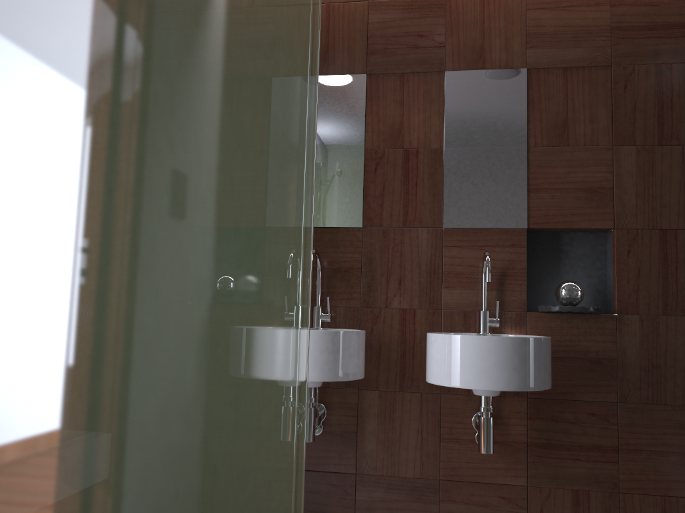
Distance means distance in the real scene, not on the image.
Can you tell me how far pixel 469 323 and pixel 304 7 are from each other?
65.7 inches

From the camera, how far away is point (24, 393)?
0.86 ft

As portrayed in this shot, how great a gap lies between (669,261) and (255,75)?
205 cm

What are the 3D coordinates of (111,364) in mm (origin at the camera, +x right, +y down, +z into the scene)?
(-130, 61, 333)

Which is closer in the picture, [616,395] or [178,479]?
[178,479]

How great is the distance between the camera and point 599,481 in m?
2.13

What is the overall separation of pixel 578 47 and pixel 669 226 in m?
0.77

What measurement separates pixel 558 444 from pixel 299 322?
1724 mm

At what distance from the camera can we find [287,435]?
0.73 metres

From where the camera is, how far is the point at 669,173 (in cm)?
221

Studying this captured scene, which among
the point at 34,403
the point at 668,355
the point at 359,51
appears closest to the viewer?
the point at 34,403

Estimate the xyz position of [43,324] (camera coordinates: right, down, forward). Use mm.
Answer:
(-139, 32, 275)

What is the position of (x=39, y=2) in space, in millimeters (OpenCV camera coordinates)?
(-138, -116, 269)

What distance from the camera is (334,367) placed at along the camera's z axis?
1.95 metres

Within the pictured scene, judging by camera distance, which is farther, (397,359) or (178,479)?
(397,359)

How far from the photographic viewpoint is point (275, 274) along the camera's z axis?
67cm

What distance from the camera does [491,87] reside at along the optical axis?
2.34 m

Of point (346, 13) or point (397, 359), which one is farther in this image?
point (346, 13)

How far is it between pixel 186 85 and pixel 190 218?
0.10 m

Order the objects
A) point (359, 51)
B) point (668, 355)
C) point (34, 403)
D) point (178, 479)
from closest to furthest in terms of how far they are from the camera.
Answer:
point (34, 403)
point (178, 479)
point (668, 355)
point (359, 51)

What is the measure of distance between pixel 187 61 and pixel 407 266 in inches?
76.2

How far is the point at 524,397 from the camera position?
86.7 inches

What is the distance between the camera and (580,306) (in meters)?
2.10
